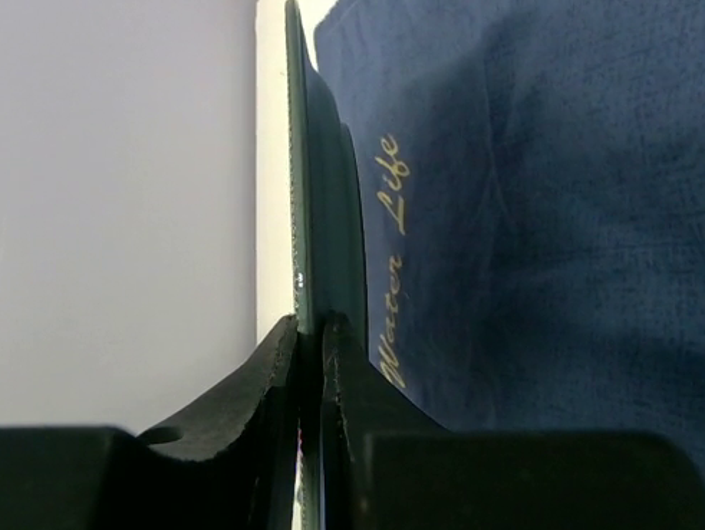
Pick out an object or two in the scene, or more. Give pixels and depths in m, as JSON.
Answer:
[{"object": "plate", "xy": [310, 178], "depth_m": 0.152}]

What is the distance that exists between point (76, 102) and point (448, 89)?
556 millimetres

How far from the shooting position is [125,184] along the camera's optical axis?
0.71m

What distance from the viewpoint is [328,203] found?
16.4cm

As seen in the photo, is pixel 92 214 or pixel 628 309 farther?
pixel 92 214

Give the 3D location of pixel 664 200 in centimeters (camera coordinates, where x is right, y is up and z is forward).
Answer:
(9.9, 2.1, 18.2)

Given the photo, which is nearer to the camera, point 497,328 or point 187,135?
point 497,328

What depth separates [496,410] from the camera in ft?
0.88

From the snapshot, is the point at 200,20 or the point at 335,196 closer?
the point at 335,196

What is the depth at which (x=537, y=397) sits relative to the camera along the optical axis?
240 mm

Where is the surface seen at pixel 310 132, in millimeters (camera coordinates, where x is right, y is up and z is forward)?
(-12, 37, 158)

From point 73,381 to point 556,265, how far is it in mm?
652

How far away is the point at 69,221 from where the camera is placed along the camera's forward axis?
2.252ft

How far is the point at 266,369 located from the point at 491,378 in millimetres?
188

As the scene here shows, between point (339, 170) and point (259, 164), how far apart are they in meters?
0.60

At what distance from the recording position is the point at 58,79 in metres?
0.67

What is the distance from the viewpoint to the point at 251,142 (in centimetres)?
76.4

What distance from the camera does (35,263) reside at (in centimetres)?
67.5
